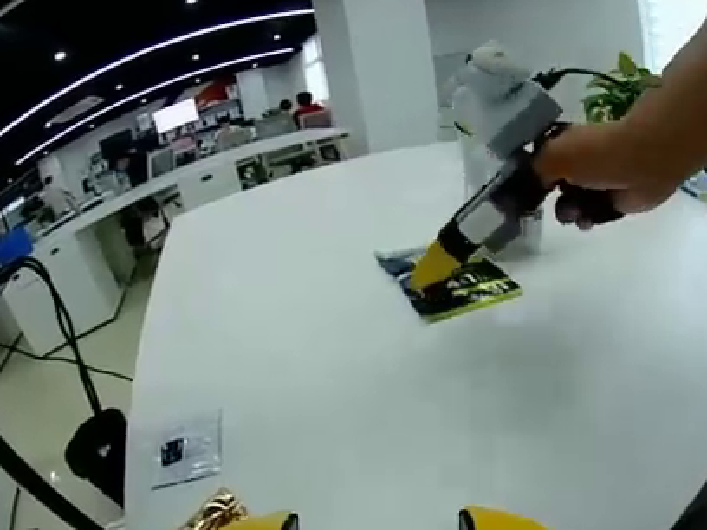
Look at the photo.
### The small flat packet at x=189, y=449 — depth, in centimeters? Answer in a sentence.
Looking through the camera, the small flat packet at x=189, y=449 is about 23.6 centimeters away.

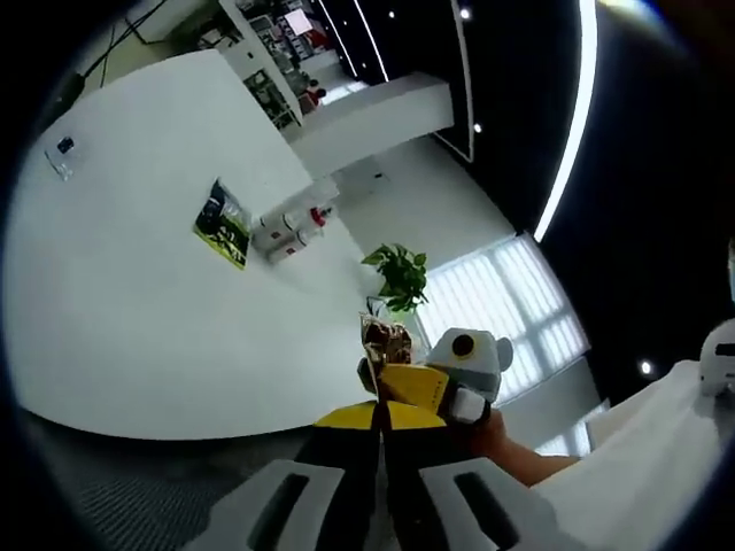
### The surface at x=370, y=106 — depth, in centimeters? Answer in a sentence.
Looking through the camera, the surface at x=370, y=106 is about 217.1 centimeters away.

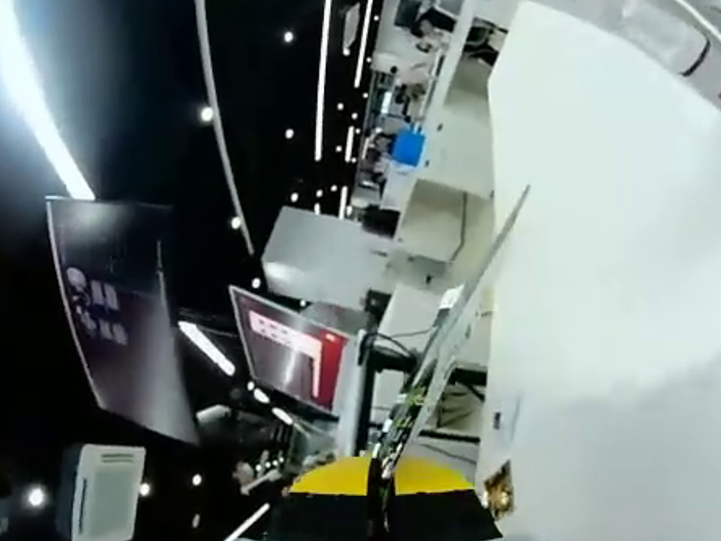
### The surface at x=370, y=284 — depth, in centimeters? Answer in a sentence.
Looking through the camera, the surface at x=370, y=284 is about 475.3 centimeters away.

